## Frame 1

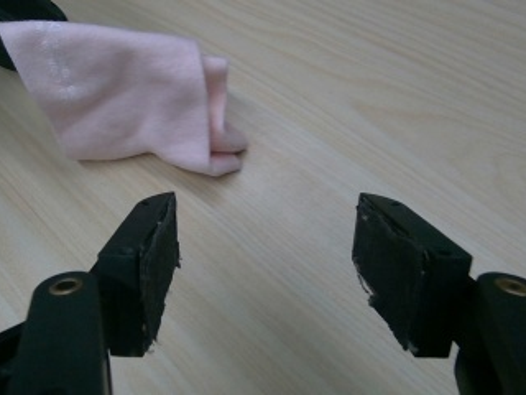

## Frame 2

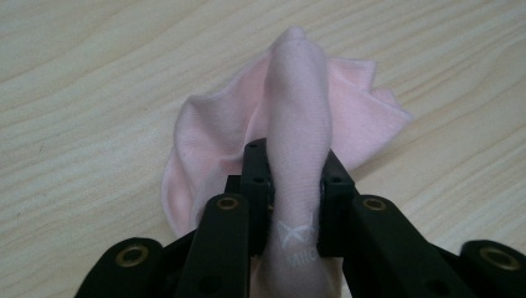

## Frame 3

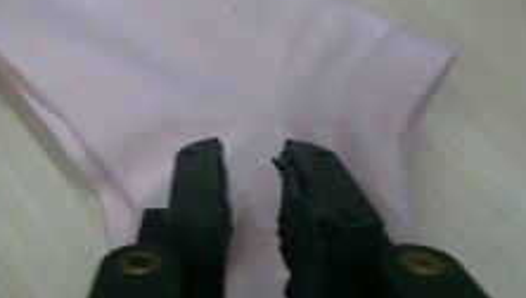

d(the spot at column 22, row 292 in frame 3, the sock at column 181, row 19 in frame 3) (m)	0.094
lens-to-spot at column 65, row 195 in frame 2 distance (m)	0.108
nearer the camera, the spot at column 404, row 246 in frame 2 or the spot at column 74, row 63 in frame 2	spot at column 404, row 246 in frame 2
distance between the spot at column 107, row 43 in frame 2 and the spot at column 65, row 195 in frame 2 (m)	0.070
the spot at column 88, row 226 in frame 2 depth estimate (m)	0.106
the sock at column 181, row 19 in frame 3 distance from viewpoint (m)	0.154
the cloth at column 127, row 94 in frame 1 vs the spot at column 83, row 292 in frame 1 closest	spot at column 83, row 292 in frame 1
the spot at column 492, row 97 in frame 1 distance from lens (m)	0.209
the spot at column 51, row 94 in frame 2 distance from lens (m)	0.117
